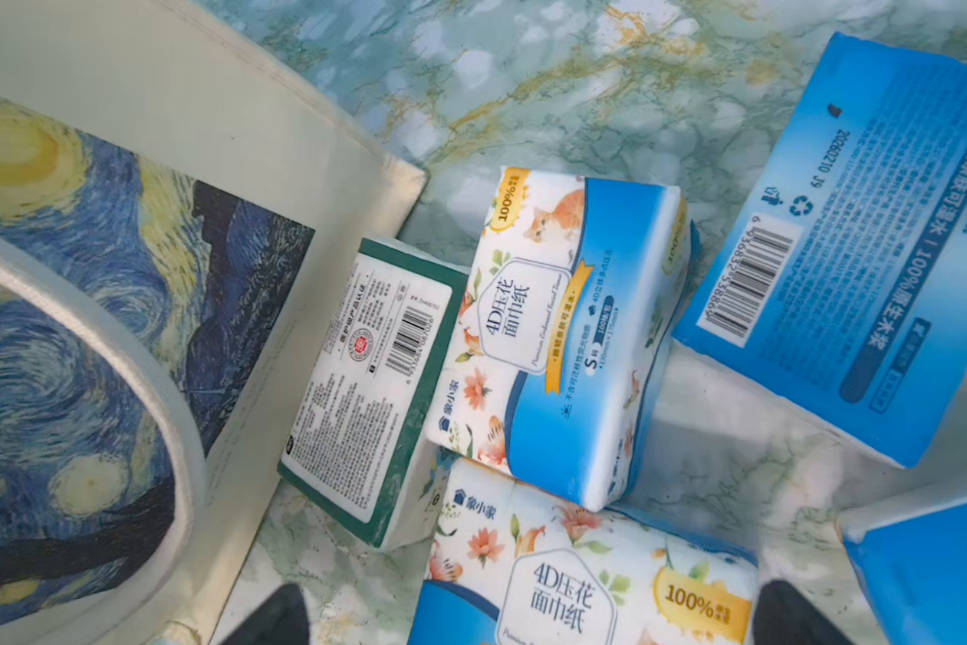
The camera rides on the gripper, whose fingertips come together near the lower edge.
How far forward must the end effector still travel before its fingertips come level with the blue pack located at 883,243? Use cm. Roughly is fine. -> 11 centimeters.
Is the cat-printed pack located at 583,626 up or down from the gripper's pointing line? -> Down.
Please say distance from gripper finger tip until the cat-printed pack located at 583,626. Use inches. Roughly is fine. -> 5 inches.
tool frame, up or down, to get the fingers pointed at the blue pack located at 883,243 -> Up.
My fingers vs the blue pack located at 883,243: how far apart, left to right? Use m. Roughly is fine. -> 0.13 meters right.
